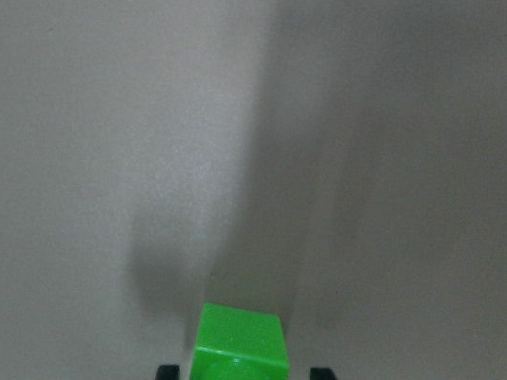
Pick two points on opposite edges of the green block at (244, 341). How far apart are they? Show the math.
Physical size ≈ 3.2 cm
Edge pixels: (196, 341), (284, 341)
Size in the image = 284 - 196 = 88 px
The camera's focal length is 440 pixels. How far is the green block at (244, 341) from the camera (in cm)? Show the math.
Distance = focal length · physical size / size in the image = 440 · 3.2 / 88 = 16.0 cm
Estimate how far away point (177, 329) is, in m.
0.18
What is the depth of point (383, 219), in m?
0.17
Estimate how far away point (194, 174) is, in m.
0.18
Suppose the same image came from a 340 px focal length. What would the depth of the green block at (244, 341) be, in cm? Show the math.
Distance = focal length · physical size / size in the image = 340 · 3.2 / 88 = 12.4 cm
